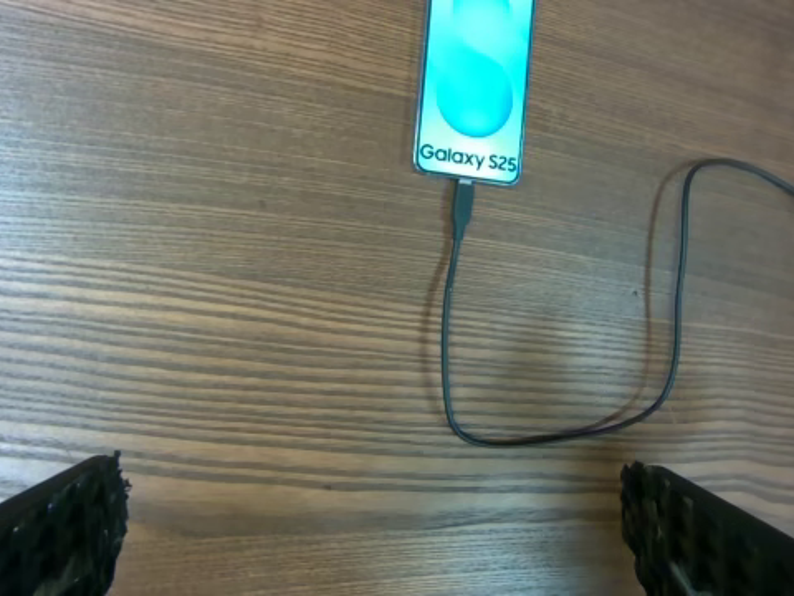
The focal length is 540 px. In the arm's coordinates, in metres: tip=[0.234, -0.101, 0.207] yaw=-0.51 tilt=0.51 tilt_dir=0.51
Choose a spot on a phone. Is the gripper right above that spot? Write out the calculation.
Phone: pixel (477, 38)
Where the gripper would land: (274, 345)
Gap right in the image ≈ 0.119 m
Gap up in the image ≈ 0.185 m
Image right, in the arm's axes = (cos(yaw), sin(yaw)) = (cos(-0.51), sin(-0.51)) = (0.873, -0.488)
Image up, in the arm's axes = (-sin(yaw), cos(yaw)) = (0.488, 0.873)
Move = gap right × image right + gap up × image up = 0.119 × (0.873, -0.488) + 0.185 × (0.488, 0.873) = (0.194, 0.103) m
Goal = tip + move = (0.234, -0.101) + (0.194, 0.103) = (0.428, 0.002) m
Distance to move = √(0.194² + 0.103²) = 0.220 m
Lined up (within 0.02 m)? 0.220 ≥ 0.02, so no
